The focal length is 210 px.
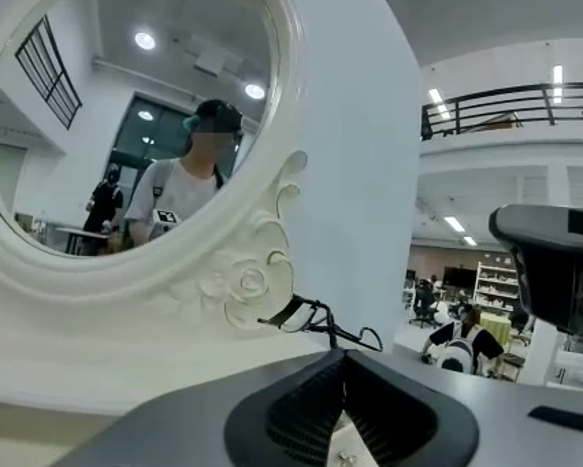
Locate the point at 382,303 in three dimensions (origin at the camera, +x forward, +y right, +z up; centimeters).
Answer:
(58.3, 28.0, -22.2)

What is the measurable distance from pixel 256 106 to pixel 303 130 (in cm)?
9.1

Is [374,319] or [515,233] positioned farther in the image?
[374,319]

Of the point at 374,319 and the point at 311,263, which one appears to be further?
the point at 374,319

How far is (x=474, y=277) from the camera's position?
373.9 cm

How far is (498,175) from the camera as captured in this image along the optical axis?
1683mm

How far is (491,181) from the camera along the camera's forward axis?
1876mm

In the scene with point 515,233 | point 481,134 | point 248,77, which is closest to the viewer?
point 515,233

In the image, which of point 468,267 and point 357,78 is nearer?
point 357,78

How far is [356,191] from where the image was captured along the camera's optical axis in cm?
47.6

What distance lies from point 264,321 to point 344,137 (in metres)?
0.412

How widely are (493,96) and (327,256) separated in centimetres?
360.8

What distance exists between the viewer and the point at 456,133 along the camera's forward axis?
6.886 ft

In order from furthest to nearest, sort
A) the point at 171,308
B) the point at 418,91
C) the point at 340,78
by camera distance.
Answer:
the point at 418,91 > the point at 340,78 > the point at 171,308

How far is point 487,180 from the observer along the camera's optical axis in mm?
1873

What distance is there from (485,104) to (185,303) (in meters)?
3.683

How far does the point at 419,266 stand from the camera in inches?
176.92

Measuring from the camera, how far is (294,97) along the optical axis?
1.087ft

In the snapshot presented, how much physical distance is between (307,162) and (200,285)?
10.62 inches

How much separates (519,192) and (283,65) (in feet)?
11.584

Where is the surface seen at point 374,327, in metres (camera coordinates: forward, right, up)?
(0.559, 0.245, -0.292)

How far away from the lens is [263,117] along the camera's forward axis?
32.6 centimetres

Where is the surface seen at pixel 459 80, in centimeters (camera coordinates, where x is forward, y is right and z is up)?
(260.1, 295.0, 303.3)
